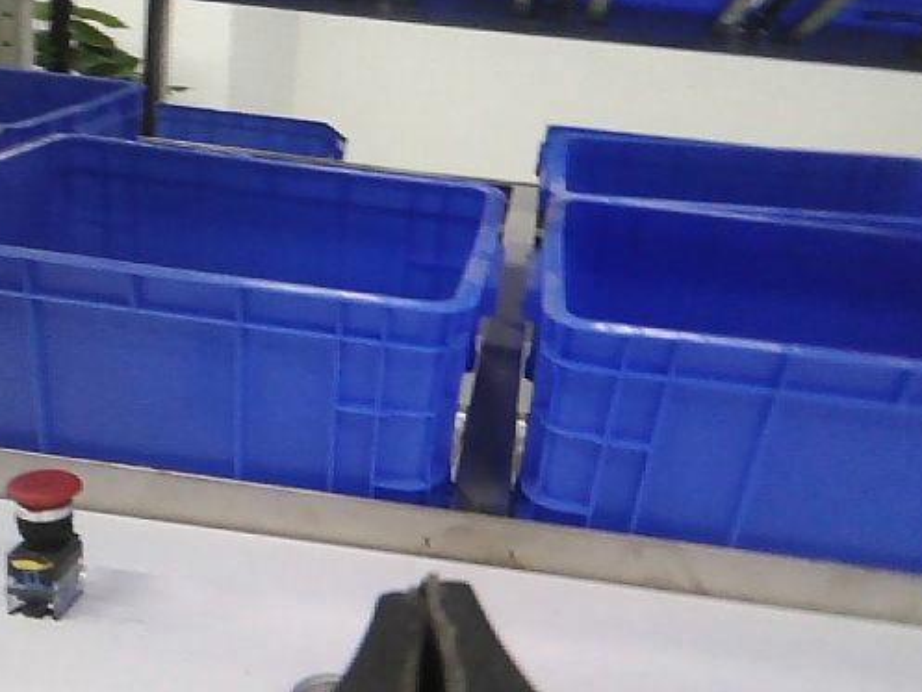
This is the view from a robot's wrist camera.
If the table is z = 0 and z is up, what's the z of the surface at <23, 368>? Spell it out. ninety-three millimetres
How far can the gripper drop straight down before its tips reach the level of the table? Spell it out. two hundred twenty-nine millimetres
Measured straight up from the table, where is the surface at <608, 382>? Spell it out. one hundred thirty-seven millimetres
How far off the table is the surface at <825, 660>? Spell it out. zero millimetres
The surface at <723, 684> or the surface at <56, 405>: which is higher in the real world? the surface at <56, 405>
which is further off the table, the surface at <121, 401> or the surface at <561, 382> the surface at <561, 382>
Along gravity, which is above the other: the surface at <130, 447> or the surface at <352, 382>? the surface at <352, 382>
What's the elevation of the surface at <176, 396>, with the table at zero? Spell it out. eighty-seven millimetres
